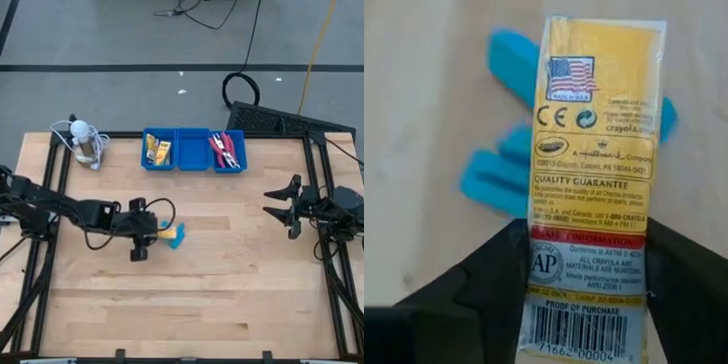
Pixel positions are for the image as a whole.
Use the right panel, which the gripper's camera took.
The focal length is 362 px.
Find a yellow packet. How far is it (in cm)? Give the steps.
Pixel: (596, 153)
Edge pixels: (528, 187), (650, 194)
Apparent size = √((650 − 528)² + (194 − 187)²) = 122 px
True size ≈ 3.2 cm
Distance from the camera = focal length × true size ÷ apparent size = 362 × 3.2 ÷ 122 = 9.5 cm
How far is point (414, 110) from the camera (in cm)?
18.0
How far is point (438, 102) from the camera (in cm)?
18.0
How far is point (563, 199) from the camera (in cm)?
9.6
